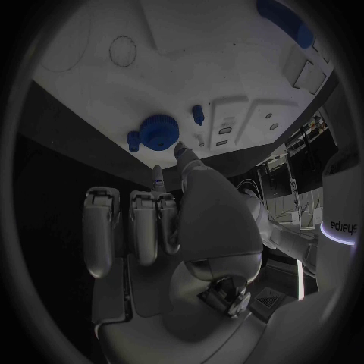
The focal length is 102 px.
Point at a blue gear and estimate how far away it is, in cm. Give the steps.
Location: (159, 132)
Edge pixels: (155, 114), (161, 150)
Size in pixels = √((161 − 155)² + (150 − 114)²) = 36 px
Physical size ≈ 4.7 cm
Depth = focal length × physical size / size in pixels = 102 × 4.7 / 36 = 13.3 cm
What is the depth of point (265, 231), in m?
0.331
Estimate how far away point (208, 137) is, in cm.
18.8
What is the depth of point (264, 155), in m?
0.332
